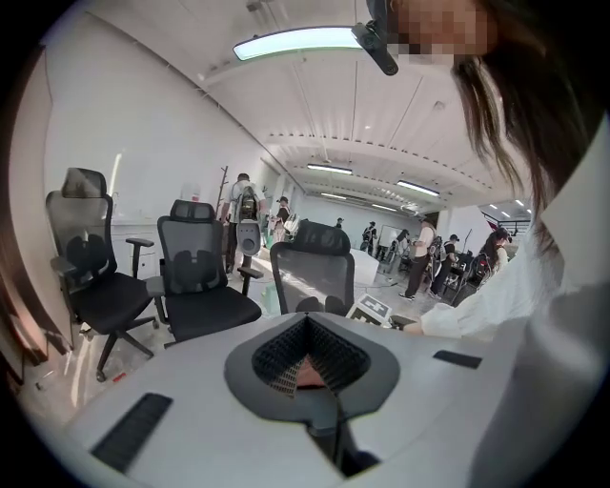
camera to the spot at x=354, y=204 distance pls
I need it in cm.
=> About 477.0 centimeters
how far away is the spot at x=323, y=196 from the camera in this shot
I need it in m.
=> About 4.917 meters
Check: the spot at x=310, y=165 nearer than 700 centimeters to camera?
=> Yep
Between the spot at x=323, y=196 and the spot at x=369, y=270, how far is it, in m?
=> About 3.001 meters
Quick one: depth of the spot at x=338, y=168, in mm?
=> About 3387 millimeters
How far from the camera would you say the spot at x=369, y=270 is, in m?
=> About 3.147 meters
